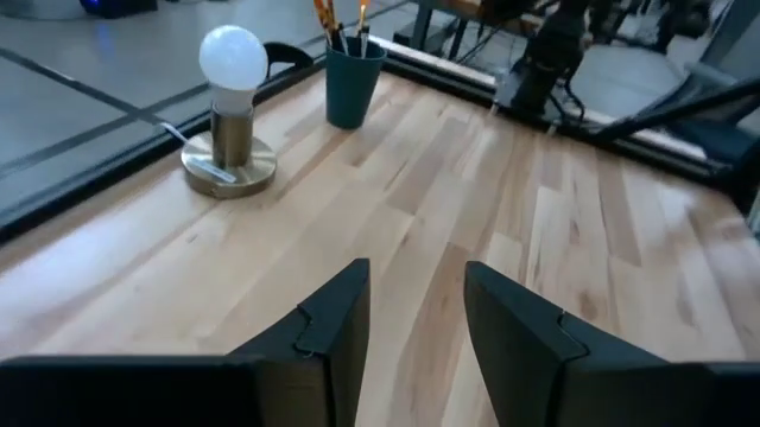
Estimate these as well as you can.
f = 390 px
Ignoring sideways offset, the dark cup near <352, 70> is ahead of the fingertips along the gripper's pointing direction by 0.422 m.
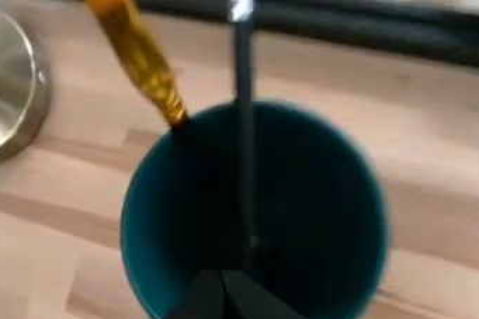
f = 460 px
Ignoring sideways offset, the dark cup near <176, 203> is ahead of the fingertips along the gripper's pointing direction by 0.064 m.
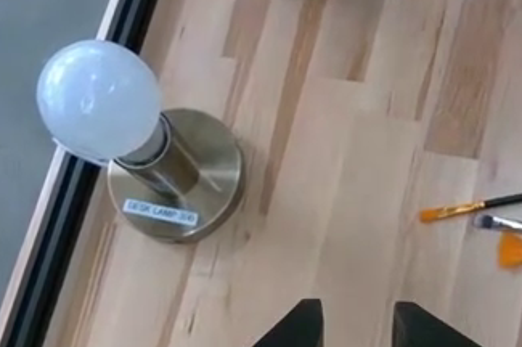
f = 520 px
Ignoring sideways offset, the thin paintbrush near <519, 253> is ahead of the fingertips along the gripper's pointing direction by 0.214 m.
